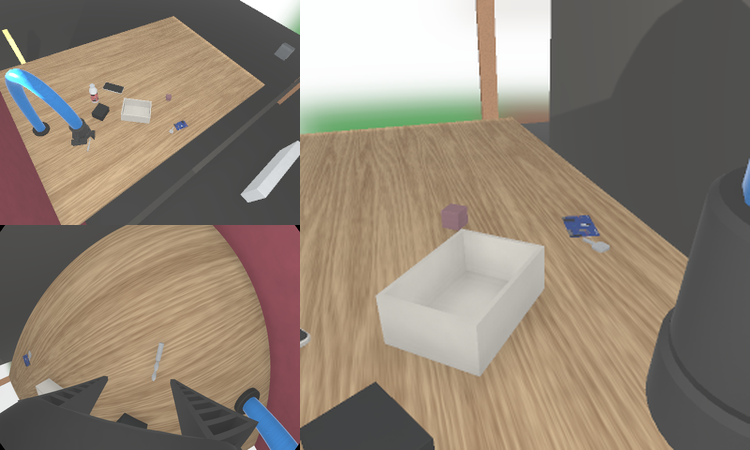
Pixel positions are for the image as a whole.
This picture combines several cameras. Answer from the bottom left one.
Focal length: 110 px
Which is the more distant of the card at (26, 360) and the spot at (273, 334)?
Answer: card at (26, 360)
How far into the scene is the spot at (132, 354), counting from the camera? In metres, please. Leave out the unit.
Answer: 0.228
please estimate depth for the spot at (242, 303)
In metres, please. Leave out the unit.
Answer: 0.185
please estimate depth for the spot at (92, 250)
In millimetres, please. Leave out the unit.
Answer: 201
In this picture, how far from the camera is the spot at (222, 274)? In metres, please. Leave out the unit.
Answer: 0.182
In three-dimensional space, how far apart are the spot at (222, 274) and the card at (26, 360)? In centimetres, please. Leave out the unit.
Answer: 77.5
